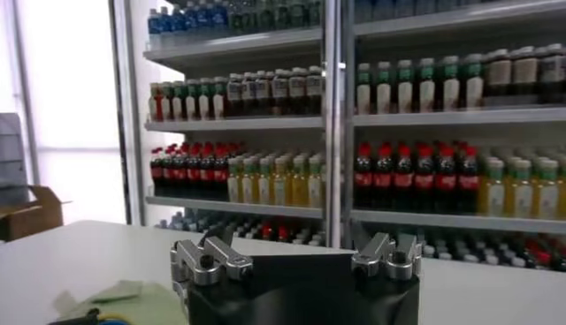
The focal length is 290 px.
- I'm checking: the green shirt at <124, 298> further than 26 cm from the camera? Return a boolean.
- true
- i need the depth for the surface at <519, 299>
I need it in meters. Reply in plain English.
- In this image, the depth of the surface at <519, 299> is roughly 0.42 m.
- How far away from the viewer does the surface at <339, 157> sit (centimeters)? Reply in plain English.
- Relative to the camera, the surface at <339, 157> sits at a depth of 102 cm.
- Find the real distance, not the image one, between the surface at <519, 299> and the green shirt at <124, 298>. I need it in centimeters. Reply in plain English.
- As the crow flies, the surface at <519, 299> to the green shirt at <124, 298> is 60 cm.
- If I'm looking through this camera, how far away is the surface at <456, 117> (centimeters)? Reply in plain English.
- The surface at <456, 117> appears at a camera distance of 99 cm.
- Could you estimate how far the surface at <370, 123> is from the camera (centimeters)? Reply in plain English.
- The surface at <370, 123> lies at roughly 109 cm from the camera.
